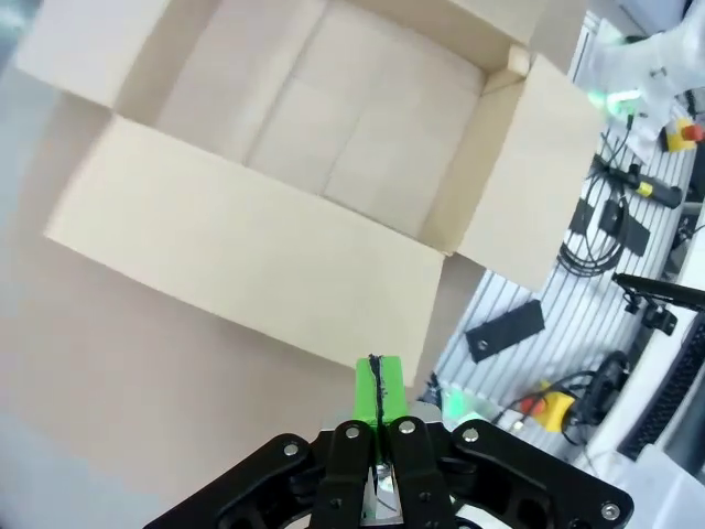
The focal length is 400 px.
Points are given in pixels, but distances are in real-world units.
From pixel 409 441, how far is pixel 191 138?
416mm

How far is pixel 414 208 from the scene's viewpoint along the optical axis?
18.16 inches

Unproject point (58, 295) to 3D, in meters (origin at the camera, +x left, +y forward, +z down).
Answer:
(0.367, 0.407, 0.032)

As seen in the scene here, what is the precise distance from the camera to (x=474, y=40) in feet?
1.285

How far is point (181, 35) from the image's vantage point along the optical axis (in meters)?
0.349

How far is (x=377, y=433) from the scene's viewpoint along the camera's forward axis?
0.114 meters

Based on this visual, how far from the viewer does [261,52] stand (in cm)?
40.9

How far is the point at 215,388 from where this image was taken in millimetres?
456

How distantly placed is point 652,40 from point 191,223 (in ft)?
2.554

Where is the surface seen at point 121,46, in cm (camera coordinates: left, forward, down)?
(21.1, 28.4, -20.6)

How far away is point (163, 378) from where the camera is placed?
44.4 centimetres

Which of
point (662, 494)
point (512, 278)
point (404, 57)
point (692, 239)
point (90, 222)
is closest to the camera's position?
point (90, 222)

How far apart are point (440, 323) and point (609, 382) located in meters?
0.500

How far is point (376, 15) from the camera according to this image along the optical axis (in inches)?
16.62

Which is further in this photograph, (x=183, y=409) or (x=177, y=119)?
(x=183, y=409)

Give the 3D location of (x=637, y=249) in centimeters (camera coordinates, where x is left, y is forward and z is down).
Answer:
(-59.7, 68.1, -4.3)

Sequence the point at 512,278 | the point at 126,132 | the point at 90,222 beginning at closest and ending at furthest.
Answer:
the point at 90,222 → the point at 126,132 → the point at 512,278

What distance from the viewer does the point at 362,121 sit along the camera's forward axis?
0.438 metres

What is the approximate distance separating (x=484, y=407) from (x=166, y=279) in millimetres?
601

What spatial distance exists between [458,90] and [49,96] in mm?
534

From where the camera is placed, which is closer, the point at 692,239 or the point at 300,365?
the point at 300,365

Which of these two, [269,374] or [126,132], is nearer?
[126,132]

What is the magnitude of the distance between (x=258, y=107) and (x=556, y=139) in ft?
1.083
